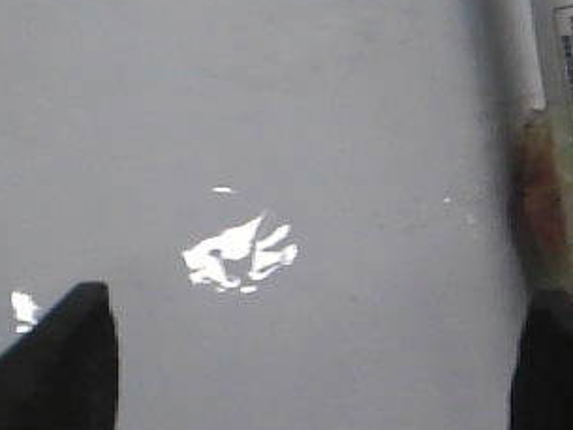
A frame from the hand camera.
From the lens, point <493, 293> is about 22.7 centimeters away.
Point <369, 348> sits 21.6 centimeters from the camera.
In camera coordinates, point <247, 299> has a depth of 20.7 centimeters.
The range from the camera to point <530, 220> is 22.7 centimeters.
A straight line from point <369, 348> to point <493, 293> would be 3.4 centimeters long.
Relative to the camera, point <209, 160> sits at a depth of 20.4 centimeters.
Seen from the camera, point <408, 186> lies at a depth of 21.9 centimeters.
